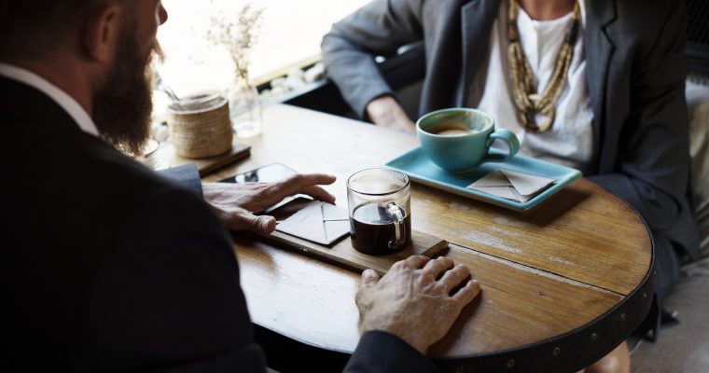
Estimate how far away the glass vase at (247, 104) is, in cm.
172.0
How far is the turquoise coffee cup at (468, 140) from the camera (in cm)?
135.8
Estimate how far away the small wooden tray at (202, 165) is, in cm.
152.3
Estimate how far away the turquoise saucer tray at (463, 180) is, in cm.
135.9
